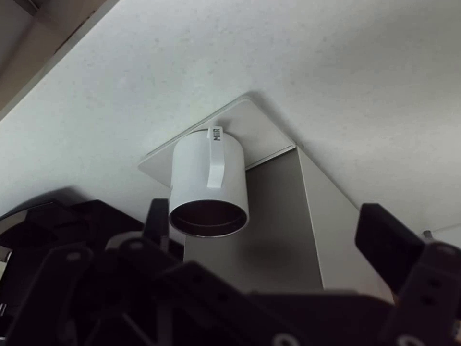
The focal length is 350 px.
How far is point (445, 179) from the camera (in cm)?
49.0
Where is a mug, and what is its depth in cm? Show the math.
Position in the image: (194, 166)
Edge pixels: (209, 127), (209, 238)
Span in pixels = 238 - 127 = 111 px
Real span ≈ 12.6 cm
Depth = focal length · real span / span in pixels = 350 · 12.6 / 111 = 39.7 cm
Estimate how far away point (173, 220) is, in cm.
37.9
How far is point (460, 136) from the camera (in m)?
0.43
